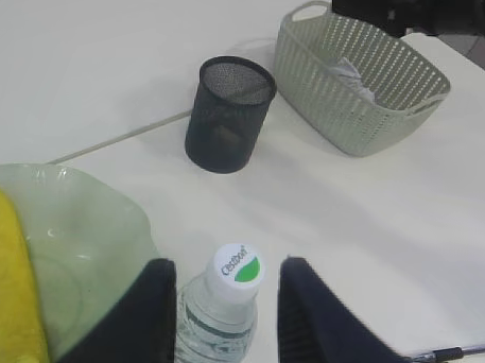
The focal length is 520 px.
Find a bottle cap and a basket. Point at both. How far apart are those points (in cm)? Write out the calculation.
Bottle cap: pixel (235, 274), depth ≈ 29.0 cm
Basket: pixel (406, 85), depth ≈ 70.4 cm
Difference across the image ≈ 29.4 cm
Depth difference = 70.4 - 29.0 = 41.4 cm
Straight-line distance = √(difference across the image² + depth difference²) = √(29.4² + 41.4²) = 50.8 cm
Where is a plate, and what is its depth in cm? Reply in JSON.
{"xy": [88, 235], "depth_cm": 46.6}
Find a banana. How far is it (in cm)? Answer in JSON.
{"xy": [11, 295], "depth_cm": 39.3}
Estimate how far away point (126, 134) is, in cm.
60.2
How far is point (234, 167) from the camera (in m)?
0.589
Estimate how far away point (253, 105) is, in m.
0.520
